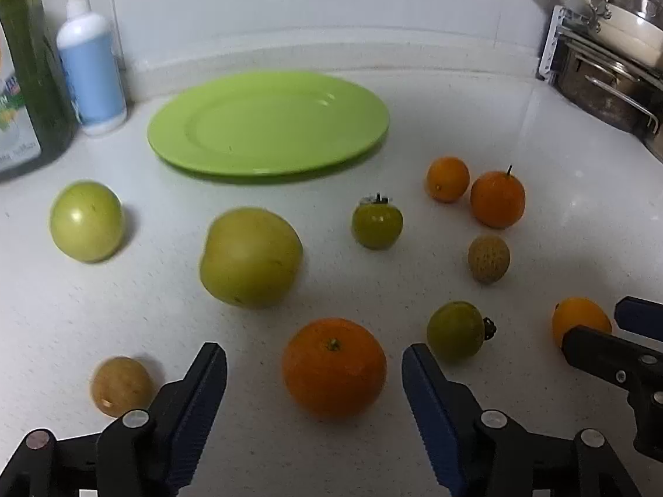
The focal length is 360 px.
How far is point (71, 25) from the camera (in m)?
0.233
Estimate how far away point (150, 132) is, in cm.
27.8
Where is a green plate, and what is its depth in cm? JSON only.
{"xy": [248, 123], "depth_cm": 31.7}
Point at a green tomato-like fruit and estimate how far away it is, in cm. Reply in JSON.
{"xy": [374, 223], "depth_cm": 19.9}
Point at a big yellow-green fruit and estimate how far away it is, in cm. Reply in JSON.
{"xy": [251, 258], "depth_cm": 15.4}
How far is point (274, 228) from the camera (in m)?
0.164
